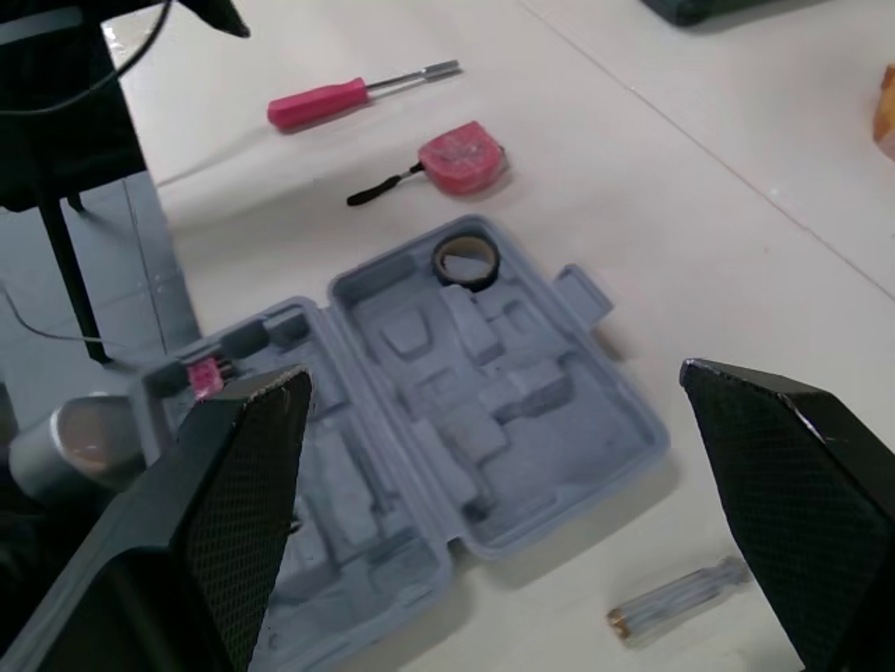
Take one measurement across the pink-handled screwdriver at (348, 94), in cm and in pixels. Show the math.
Real span ≈ 17.4 cm
Edges: (269, 118), (457, 62)
Span in the image = √((457 − 269)² + (118 − 62)²) = 196 px
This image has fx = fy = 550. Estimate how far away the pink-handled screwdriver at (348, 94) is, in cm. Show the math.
Distance = focal length × real span / span in the image = 550 × 17.4 / 196 = 48.8 cm
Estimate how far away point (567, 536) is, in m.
0.270
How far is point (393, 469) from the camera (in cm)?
28.0
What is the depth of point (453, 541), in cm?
27.2
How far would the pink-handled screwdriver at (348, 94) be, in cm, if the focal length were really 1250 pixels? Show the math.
Distance = focal length × real span / span in the image = 1250 × 17.4 / 196 = 111.0 cm
